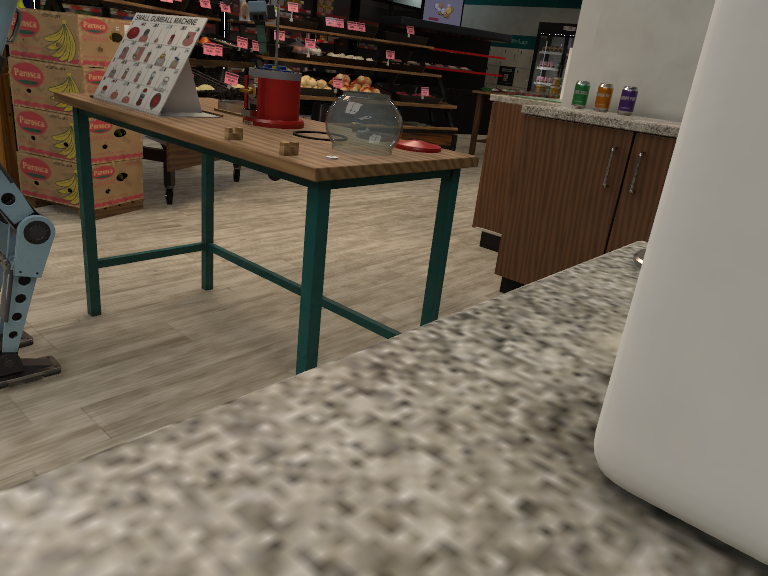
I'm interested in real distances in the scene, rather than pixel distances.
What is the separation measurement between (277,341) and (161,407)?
54.4 centimetres

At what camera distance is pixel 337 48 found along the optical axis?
5.453 metres

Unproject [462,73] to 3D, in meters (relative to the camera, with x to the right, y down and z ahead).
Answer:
(1.353, -3.696, 10.253)

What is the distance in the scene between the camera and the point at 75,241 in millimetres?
2920

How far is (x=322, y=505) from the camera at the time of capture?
155 mm

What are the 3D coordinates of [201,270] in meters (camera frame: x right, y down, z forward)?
(-0.771, -0.074, 2.515)

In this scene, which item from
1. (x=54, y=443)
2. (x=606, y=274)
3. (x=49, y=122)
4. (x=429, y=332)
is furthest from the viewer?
(x=49, y=122)

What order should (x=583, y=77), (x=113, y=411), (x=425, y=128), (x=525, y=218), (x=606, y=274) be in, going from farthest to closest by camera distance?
(x=425, y=128), (x=583, y=77), (x=525, y=218), (x=113, y=411), (x=606, y=274)

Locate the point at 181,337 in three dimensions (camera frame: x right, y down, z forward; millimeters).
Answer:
(-717, 175, 2108)

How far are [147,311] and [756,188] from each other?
236.2 centimetres

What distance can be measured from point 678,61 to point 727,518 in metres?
2.882

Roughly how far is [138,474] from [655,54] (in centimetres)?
296.8

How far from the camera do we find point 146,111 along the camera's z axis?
1.658m

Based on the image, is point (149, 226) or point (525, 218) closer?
point (525, 218)

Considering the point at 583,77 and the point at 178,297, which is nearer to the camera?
the point at 178,297

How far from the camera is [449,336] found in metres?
0.262

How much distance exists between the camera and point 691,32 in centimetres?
251.2

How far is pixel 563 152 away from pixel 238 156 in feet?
5.258

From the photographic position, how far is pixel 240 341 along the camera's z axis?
6.985 ft

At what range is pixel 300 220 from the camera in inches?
147.06

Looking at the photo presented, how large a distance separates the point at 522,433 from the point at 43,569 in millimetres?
138

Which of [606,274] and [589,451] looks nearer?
[589,451]

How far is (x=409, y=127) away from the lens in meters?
5.330
